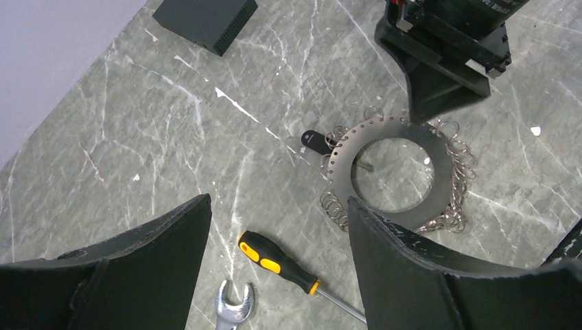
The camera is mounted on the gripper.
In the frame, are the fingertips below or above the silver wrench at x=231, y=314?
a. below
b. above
b. above
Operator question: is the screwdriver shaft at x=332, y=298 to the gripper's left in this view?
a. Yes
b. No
b. No
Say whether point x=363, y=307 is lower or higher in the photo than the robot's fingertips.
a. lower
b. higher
a. lower
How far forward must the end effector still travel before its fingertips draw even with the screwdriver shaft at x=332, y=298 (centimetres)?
0.8 centimetres
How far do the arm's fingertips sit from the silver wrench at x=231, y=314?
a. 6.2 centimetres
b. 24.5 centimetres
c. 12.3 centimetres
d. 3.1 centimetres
b. 24.5 centimetres
